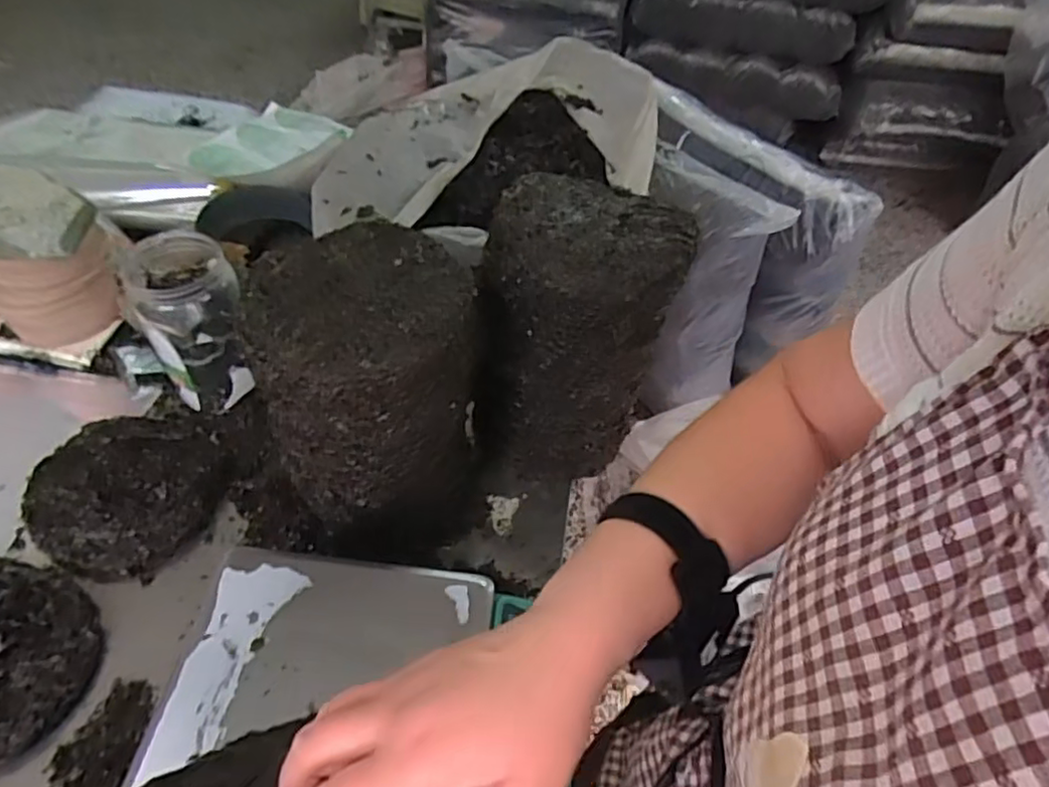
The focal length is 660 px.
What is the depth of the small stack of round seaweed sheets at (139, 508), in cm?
78.2
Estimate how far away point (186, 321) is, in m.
0.770
